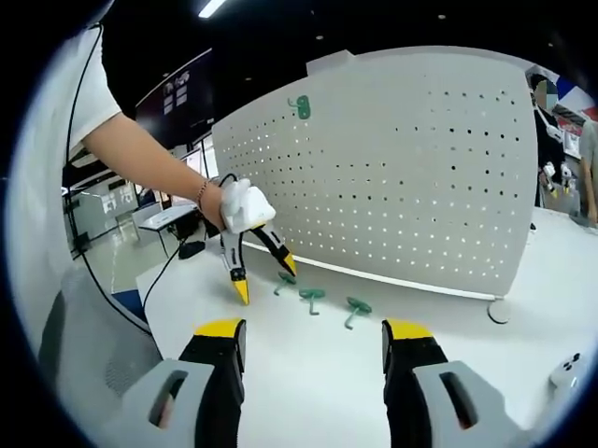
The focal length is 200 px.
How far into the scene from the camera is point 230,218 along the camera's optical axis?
11.05 inches

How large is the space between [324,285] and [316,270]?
0.181ft

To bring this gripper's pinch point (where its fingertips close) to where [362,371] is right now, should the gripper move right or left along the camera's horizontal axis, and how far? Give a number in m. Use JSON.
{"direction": "right", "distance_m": 0.049}

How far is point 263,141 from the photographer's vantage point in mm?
383

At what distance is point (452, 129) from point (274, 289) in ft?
1.29

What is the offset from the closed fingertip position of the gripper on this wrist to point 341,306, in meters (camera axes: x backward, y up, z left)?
(-0.168, -0.068, -0.038)

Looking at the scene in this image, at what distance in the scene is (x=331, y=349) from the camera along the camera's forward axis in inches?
8.71

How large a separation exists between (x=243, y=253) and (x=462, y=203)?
510 mm

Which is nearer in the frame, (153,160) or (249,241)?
(153,160)

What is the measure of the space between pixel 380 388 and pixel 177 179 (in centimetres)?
41.5

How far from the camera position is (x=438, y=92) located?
0.17 m

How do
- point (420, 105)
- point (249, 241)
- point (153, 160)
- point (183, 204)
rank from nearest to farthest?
point (420, 105)
point (153, 160)
point (249, 241)
point (183, 204)

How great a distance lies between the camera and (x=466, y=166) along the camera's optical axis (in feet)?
0.63

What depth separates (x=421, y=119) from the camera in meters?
0.20

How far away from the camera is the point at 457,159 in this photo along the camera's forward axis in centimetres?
19.6

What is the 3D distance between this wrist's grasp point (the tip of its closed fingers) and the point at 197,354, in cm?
8.8

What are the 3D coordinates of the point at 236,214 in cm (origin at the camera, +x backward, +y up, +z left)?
(-27.3, 2.2, 10.7)

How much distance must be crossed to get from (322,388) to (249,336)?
0.443 ft

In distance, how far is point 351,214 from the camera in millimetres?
328

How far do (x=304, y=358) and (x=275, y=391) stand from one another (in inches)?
2.34

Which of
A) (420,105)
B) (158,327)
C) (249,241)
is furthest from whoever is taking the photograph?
(249,241)

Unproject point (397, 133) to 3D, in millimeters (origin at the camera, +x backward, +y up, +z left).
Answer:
(-234, 133, -121)

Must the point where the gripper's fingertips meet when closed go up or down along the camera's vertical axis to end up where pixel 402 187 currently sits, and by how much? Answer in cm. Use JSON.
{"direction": "up", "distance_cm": 11.6}

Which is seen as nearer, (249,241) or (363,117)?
(363,117)

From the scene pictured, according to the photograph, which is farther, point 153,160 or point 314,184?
point 314,184

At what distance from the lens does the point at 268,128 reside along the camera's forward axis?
14.16 inches

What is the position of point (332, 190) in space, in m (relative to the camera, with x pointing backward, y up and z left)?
(-0.334, 0.066, -0.037)
